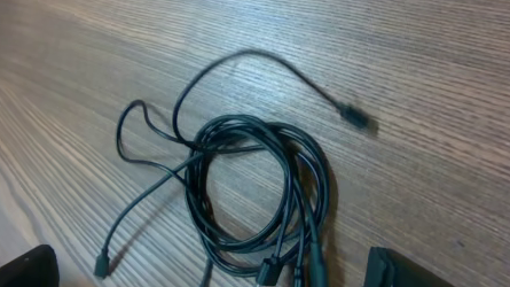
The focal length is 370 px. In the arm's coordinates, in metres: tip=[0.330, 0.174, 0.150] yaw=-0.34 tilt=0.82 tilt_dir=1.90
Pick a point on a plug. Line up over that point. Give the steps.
Plug: pixel (271, 269)
Spot straight below the gripper: (365, 226)
Error right in the image ≈ -0.054 m
Error up in the image ≈ -0.027 m
Image right, in the arm's axes = (cos(yaw), sin(yaw)) = (cos(-0.34), sin(-0.34)) = (0.943, -0.333)
Image up, in the arm's axes = (-sin(yaw), cos(yaw)) = (0.333, 0.943)
Move = error right * image right + error up * image up = -0.054 * (0.943, -0.333) + (-0.027) * (0.333, 0.943) = (-0.060, -0.007) m
Target = tip + move = (0.330, 0.174) + (-0.060, -0.007) = (0.270, 0.167) m
Distance to move = sqrt((-0.060)^2 + (-0.007)^2) = 0.060 m
Lined up to begin with (within 0.02 m)? 0.060 >= 0.02, so no
